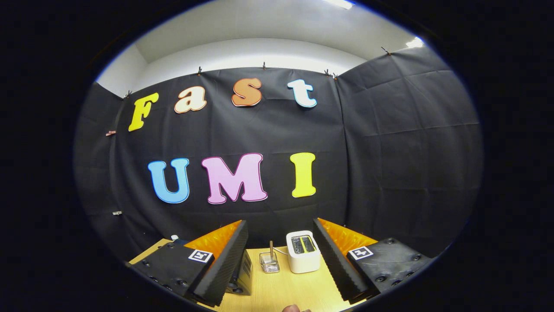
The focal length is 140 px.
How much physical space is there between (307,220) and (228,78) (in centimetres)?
129.2

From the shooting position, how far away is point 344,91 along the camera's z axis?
0.987 meters

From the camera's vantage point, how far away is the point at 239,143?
32.54 inches

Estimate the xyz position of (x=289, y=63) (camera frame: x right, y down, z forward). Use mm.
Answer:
(80, -1036, 1013)

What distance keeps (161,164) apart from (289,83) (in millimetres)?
1137

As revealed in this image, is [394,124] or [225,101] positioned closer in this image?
[394,124]

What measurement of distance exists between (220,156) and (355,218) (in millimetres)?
1076

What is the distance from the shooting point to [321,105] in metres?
1.008

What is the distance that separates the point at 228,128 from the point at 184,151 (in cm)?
33.0

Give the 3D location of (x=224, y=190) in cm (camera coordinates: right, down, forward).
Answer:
(-33.7, 19.7, 78.9)

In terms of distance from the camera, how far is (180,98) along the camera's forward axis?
72.7cm

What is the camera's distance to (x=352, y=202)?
0.932 m

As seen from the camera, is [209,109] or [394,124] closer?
[394,124]

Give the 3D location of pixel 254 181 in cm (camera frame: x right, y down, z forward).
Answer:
(-15.8, 13.5, 83.2)

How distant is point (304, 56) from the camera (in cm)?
106.7

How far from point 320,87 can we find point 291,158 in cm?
76.4

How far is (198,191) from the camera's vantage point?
74.8 centimetres

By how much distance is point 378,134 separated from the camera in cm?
75.4

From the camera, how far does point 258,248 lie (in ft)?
2.604

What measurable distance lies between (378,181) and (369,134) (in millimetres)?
370

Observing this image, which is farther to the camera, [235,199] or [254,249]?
[235,199]
